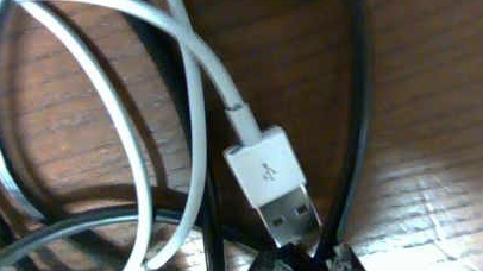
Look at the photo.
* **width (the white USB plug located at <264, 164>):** 1.4 cm
